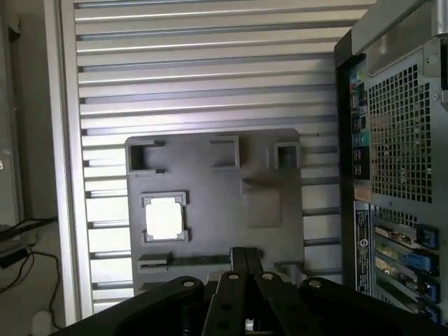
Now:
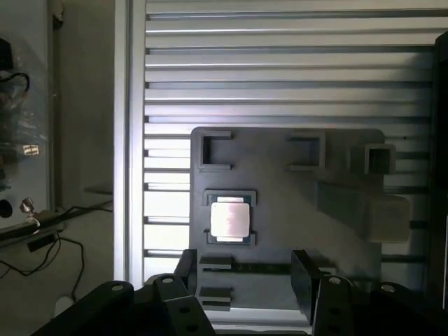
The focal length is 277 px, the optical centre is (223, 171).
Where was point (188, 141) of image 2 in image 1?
[123, 150]
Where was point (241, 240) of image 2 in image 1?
[175, 237]
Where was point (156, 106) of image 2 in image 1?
[92, 119]
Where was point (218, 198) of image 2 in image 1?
[152, 200]
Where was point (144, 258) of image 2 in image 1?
[91, 261]
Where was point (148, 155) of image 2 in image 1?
[88, 165]
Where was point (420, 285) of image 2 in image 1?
[339, 263]
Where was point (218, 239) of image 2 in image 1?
[155, 238]
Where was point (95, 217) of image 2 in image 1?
hidden
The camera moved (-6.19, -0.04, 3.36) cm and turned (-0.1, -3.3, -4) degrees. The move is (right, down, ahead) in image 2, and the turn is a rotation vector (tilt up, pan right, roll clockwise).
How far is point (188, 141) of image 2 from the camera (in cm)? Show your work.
Match in image 1: (123, 150)
Lens distortion: small
With the camera's turn undone = (123, 150) rotated by (0.1, 3.3, 4) degrees = (142, 144)
Shift in x = 142 − 188 = -46 px
Pixels from centre = 142 − 223 = -81 px
Depth = (focal length × move right − pixels from centre × move ahead) ÷ shift = (277 × (-6.19) − (-81) × 3.36) ÷ (-46) = (-1714.63 − (-272.16)) ÷ (-46) = -1442.47 ÷ (-46) = 31.4 cm
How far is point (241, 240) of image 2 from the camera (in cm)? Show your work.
Match in image 1: (175, 237)
Lens distortion: small
With the camera's turn undone = (175, 237) rotated by (0.1, 3.3, 4) degrees = (187, 233)
Shift in x = 187 − 241 = -54 px
Pixels from centre = 187 − 223 = -36 px
Depth = (focal length × move right − pixels from centre × move ahead) ÷ shift = (277 × (-6.19) − (-36) × 3.36) ÷ (-54) = (-1714.63 − (-120.96)) ÷ (-54) = -1593.67 ÷ (-54) = 29.5 cm
